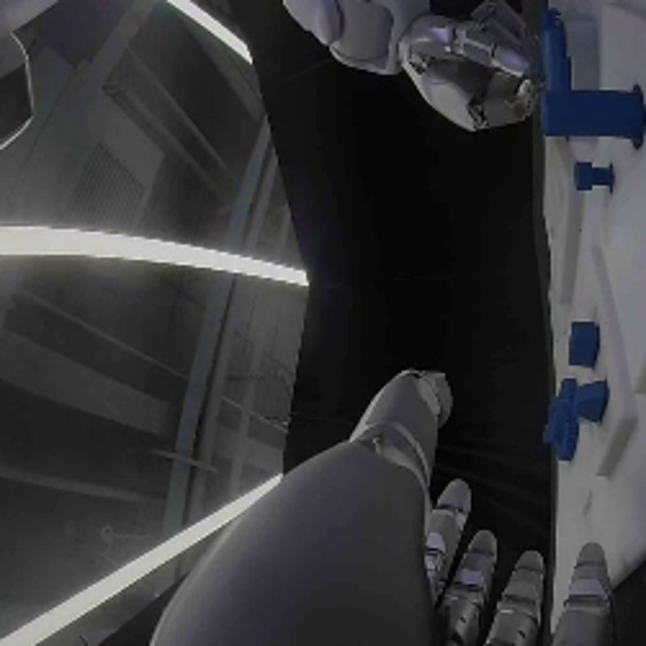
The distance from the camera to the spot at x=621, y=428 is 11 centimetres.
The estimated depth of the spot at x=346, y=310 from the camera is 181 centimetres.
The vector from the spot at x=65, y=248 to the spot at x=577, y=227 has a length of 170 centimetres.
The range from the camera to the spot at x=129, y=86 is 254 centimetres.
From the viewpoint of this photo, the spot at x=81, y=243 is 139 centimetres away.
